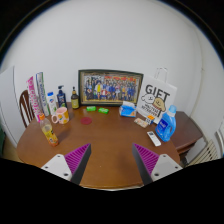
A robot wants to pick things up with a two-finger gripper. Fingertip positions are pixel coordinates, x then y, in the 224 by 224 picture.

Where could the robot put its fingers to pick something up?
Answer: [[37, 122], [48, 117]]

